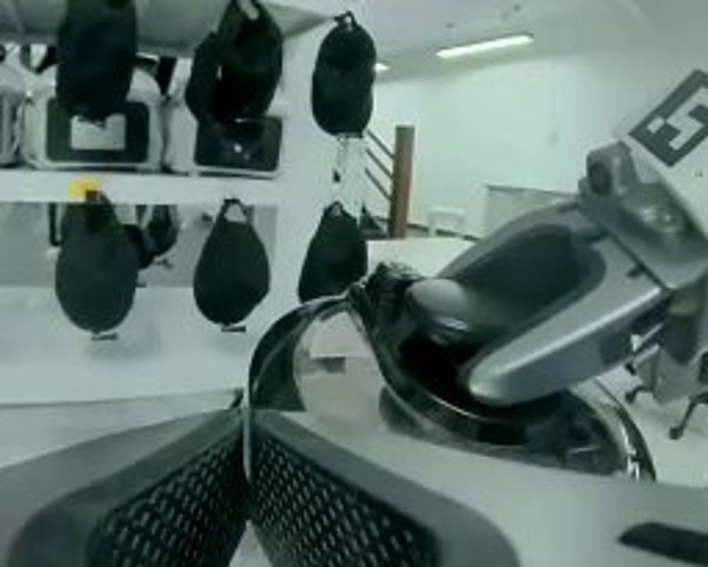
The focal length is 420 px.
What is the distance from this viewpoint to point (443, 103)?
483.6 centimetres

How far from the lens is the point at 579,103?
3.820m

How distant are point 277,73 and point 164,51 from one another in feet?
2.249

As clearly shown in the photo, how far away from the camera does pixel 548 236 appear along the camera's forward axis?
0.239 meters

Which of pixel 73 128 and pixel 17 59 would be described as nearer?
pixel 73 128

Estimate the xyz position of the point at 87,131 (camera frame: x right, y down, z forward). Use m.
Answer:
(-0.557, -0.314, 0.723)

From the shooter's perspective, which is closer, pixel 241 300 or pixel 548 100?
pixel 241 300

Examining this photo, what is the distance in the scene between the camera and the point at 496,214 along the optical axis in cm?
438.1

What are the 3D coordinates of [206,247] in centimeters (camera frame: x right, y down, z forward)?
(-27.7, -6.4, 75.6)

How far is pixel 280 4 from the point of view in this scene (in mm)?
717

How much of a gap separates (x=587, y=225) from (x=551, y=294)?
43 mm

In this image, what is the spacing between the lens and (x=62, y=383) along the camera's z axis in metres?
0.696

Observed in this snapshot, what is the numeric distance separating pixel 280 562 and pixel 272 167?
1012 millimetres

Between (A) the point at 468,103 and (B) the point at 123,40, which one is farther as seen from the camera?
(A) the point at 468,103

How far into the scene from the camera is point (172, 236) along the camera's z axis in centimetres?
166.7

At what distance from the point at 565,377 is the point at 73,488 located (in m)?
0.195

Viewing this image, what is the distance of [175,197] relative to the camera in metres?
0.710
